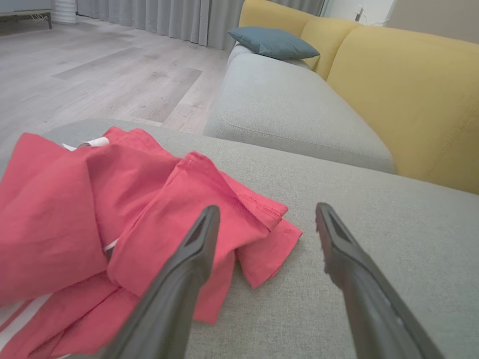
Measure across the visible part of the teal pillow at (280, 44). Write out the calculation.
True size ≈ 64.8 cm
Edges: (228, 31), (319, 55)
Size in pixels = √((319 − 228)² + (55 − 31)²) = 94 px
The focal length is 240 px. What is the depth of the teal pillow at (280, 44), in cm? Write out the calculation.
Depth = focal length × true size ÷ size in pixels = 240 × 64.8 ÷ 94 = 165.4 cm
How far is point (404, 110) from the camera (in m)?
0.79
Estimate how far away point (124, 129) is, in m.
0.42
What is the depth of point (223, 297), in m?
0.20
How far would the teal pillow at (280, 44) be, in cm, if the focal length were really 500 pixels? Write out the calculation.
Depth = focal length × true size ÷ size in pixels = 500 × 64.8 ÷ 94 = 344.7 cm
